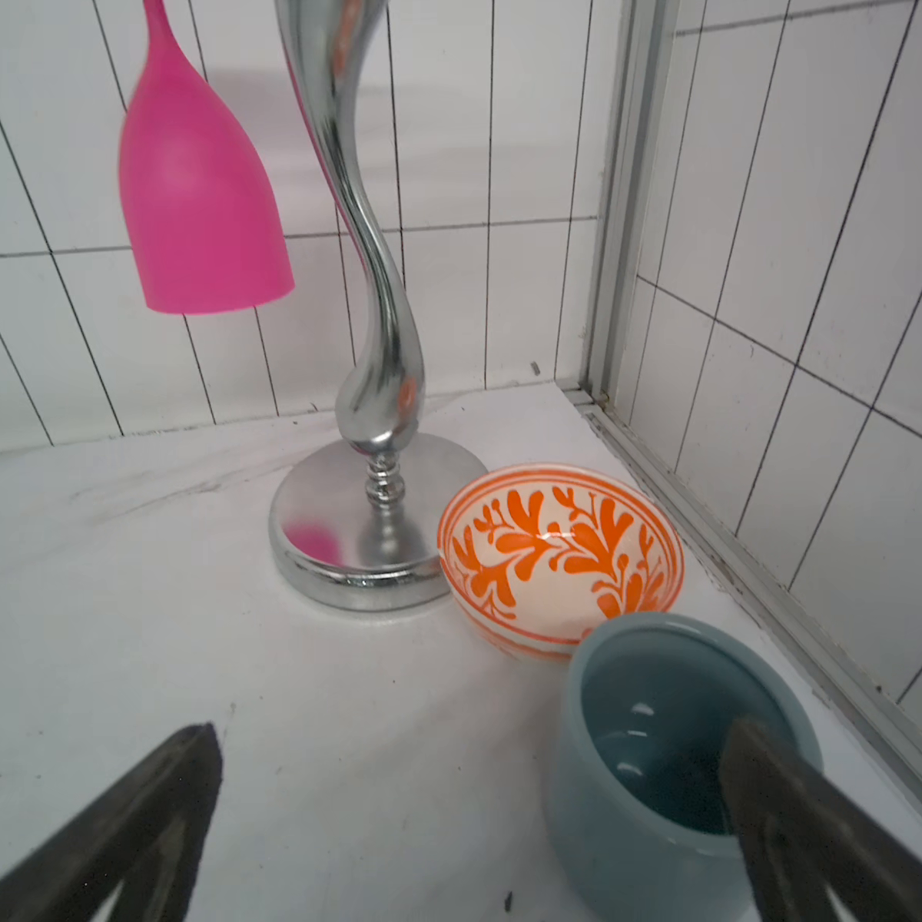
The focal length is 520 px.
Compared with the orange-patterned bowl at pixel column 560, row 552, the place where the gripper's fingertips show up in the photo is lower.
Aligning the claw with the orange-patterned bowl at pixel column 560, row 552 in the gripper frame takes 5 centimeters right and 8 centimeters down.
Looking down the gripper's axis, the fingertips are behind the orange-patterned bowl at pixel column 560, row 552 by 17 centimeters.
